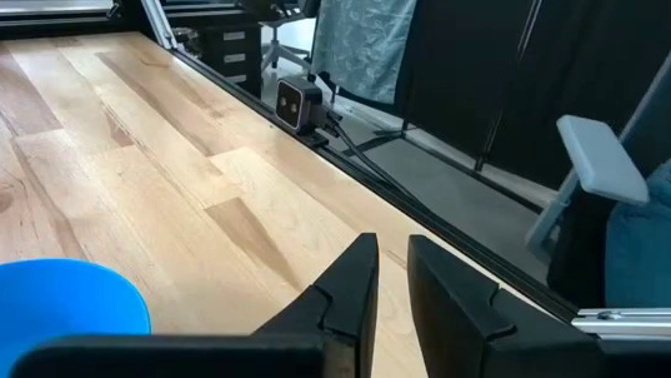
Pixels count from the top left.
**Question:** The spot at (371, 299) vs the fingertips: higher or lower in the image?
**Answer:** lower

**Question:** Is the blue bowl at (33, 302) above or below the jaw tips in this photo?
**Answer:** below

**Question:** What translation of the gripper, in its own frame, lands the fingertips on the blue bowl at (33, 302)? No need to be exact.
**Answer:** 7 inches to the left, then 3 inches down, then 3 inches forward

